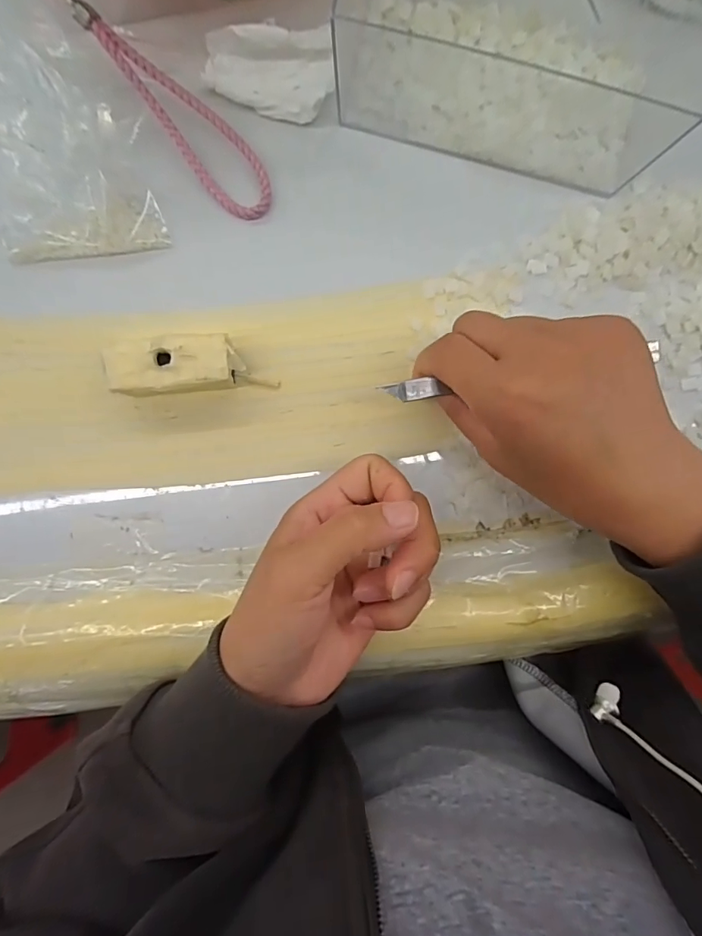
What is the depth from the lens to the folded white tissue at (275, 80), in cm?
26.1
